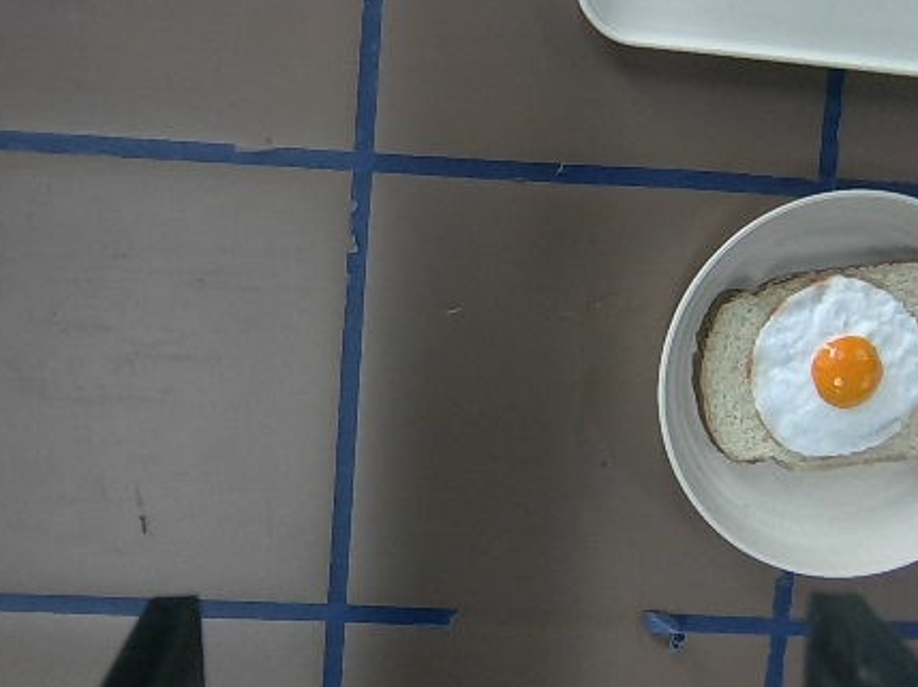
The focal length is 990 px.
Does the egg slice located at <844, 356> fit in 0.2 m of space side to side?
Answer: yes
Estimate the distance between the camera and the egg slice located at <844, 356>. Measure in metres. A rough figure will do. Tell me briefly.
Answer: Roughly 0.49 m.
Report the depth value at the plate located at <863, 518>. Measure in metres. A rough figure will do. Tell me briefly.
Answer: Depth: 0.53 m.
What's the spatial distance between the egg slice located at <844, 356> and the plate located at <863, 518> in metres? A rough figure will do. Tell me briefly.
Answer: I get 0.10 m.
